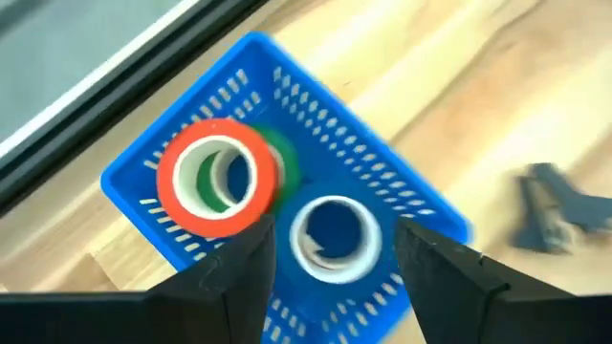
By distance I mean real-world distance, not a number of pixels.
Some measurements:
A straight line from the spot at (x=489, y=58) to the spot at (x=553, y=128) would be 2.5 inches long.
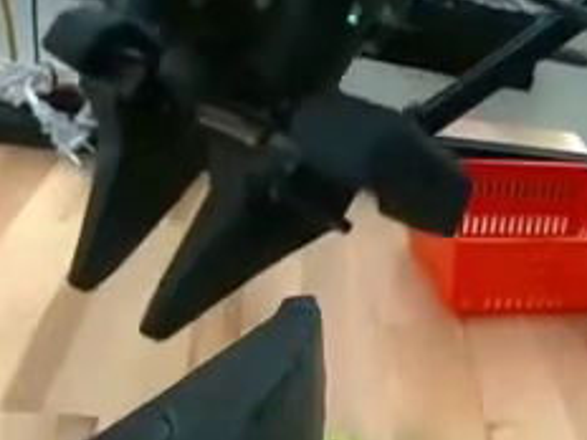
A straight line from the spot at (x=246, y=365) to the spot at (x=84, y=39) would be 10.2 inches long.
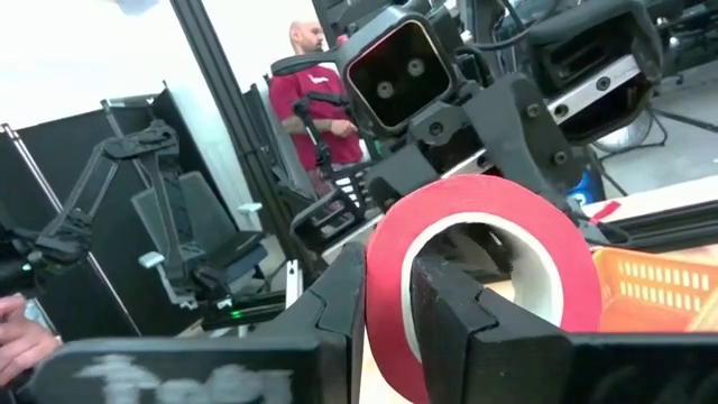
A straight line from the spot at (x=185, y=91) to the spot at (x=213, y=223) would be 47.1 inches long.
